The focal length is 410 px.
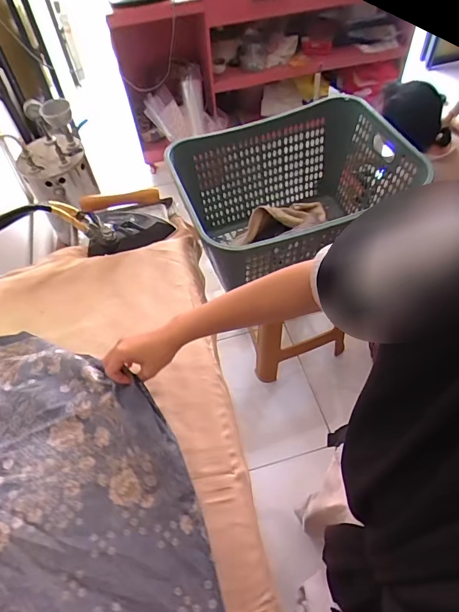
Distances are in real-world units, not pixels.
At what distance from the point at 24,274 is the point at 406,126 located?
119.5 cm

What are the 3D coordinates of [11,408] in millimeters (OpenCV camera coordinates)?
(-347, 163, 658)

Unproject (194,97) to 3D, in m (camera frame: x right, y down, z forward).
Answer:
(-0.172, -1.025, 2.033)

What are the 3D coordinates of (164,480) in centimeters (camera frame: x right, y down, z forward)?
(-8.4, 22.4, 53.0)

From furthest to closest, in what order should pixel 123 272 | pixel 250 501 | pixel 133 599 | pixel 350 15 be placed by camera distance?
1. pixel 350 15
2. pixel 123 272
3. pixel 250 501
4. pixel 133 599

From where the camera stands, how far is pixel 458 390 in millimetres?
223

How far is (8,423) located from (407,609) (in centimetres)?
59.6

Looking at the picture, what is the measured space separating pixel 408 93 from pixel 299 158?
0.390 meters

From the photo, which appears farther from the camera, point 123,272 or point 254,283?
point 123,272

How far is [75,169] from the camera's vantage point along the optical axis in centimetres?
162.8

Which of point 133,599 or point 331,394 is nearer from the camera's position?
point 133,599

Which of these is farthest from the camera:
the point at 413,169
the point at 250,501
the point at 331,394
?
the point at 331,394

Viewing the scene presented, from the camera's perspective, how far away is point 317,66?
1.943m

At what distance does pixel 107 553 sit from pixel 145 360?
0.769 ft

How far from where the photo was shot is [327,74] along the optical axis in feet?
6.590

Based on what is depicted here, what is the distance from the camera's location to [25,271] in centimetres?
88.4

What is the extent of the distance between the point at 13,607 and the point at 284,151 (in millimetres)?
1142

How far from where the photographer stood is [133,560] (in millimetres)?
489

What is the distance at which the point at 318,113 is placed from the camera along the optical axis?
1.112 metres

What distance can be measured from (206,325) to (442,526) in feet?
1.197

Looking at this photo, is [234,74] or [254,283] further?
[234,74]

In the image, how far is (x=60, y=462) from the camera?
0.564 m

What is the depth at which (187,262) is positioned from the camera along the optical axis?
861 millimetres
